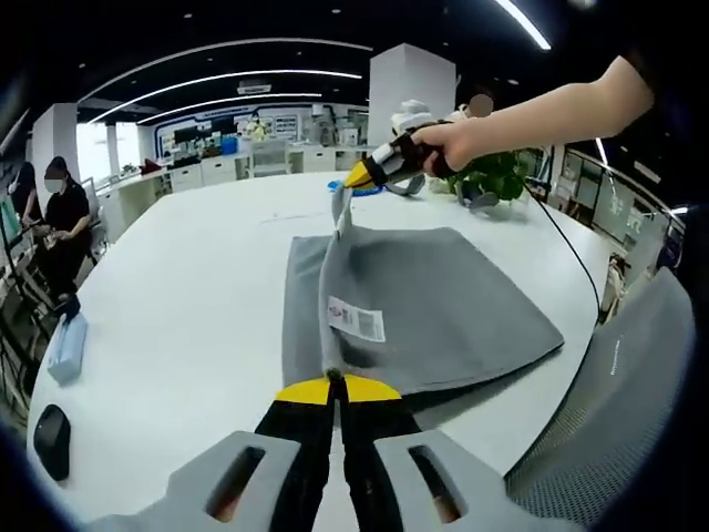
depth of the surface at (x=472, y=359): 20.6 cm
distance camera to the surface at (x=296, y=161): 261.0 cm
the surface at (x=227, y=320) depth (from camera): 24.3 cm
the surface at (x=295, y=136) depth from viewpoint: 546.1 cm
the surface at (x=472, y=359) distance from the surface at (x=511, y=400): 6.6 cm
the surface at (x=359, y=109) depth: 505.6 cm
